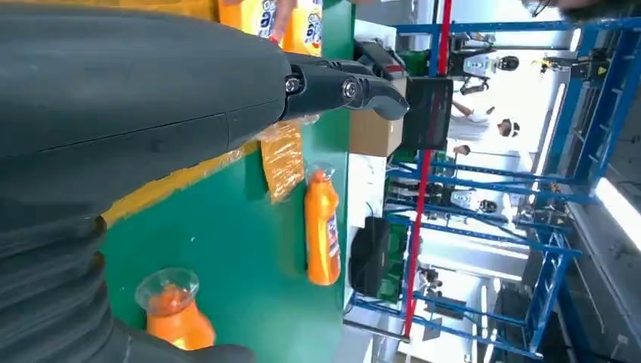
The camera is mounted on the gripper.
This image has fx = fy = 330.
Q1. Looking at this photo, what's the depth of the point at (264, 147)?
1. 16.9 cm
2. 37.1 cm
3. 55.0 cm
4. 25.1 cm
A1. 3

